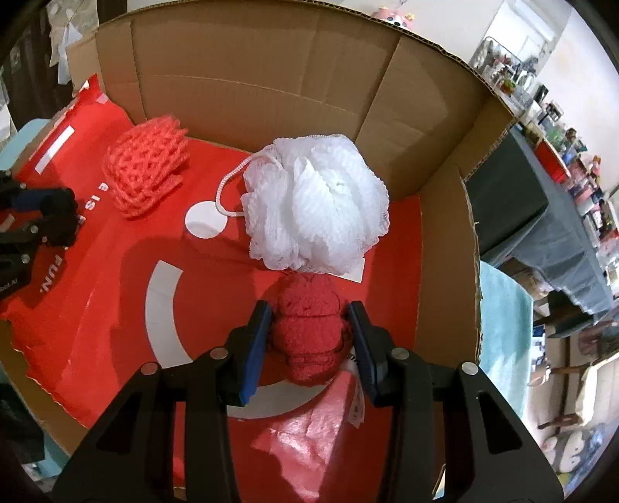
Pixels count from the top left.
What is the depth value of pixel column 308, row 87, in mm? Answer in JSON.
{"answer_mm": 133}
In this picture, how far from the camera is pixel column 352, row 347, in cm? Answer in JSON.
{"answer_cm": 10.2}
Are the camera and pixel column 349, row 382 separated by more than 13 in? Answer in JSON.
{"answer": false}
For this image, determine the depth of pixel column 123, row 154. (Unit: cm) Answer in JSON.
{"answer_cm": 11.7}
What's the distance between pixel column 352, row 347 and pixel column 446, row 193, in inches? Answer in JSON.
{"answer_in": 4.6}
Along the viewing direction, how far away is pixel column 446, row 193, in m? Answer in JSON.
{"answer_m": 0.139}
